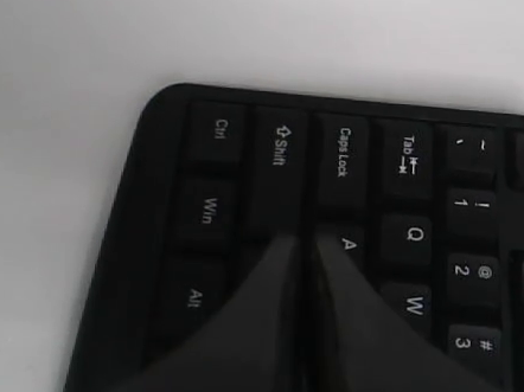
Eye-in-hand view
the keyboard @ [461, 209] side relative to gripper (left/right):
Right.
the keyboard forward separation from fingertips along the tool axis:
5 cm.
